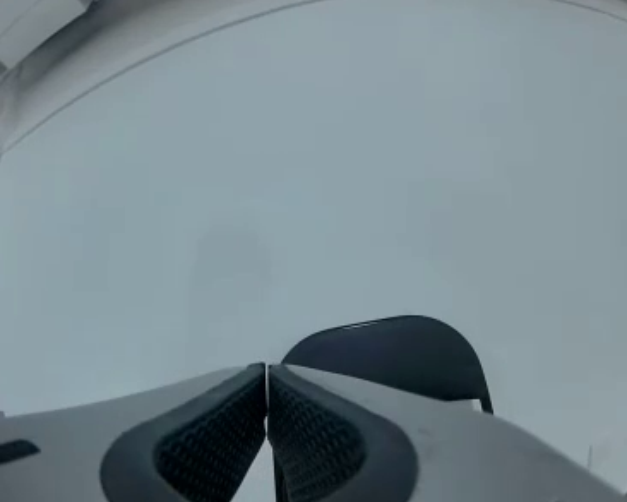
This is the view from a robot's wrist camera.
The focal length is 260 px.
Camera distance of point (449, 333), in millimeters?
about 500 mm

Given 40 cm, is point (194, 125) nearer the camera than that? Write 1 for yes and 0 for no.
0

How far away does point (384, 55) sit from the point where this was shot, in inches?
about 26.3 in

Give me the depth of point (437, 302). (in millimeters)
about 536 mm

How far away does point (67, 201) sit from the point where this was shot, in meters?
about 0.656 m

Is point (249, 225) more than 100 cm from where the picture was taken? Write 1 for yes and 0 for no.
0

